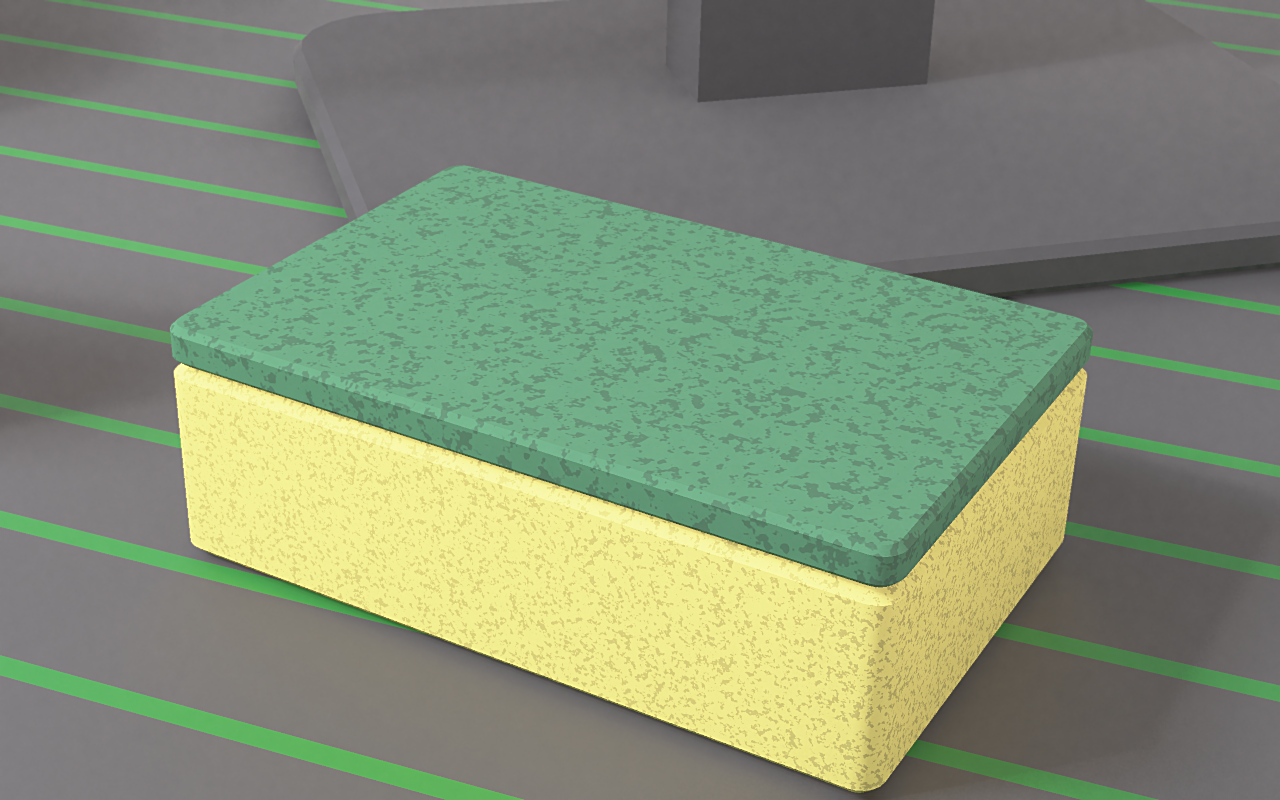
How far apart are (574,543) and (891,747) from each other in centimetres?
4.8

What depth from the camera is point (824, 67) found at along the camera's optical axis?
45.5 cm

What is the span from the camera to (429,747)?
0.266 meters

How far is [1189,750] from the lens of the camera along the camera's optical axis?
0.269 m

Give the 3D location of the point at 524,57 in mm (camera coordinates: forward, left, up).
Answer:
(475, 27, 80)

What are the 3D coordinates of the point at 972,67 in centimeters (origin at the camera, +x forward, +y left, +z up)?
(47.5, -7.8, 7.8)

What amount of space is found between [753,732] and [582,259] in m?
0.083

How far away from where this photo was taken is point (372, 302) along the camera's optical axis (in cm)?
29.5

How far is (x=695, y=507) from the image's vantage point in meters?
0.251

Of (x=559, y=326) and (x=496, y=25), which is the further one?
(x=496, y=25)

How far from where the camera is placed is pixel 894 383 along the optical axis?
27.6 cm

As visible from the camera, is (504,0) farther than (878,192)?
Yes

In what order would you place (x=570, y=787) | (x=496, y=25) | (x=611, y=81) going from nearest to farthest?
(x=570, y=787) < (x=611, y=81) < (x=496, y=25)

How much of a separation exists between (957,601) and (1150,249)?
0.148 m

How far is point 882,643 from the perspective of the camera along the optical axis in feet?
0.808

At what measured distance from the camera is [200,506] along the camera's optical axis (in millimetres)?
299
